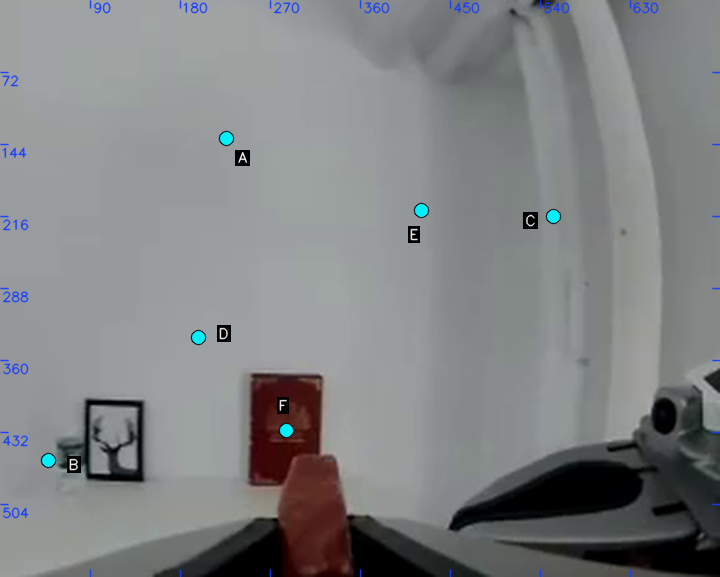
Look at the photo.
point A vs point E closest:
Point A.
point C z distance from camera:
82.9 cm.
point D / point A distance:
54.3 cm.
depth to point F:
83.7 cm.
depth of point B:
66.9 cm.
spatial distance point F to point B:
62.9 cm.
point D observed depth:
84.7 cm.
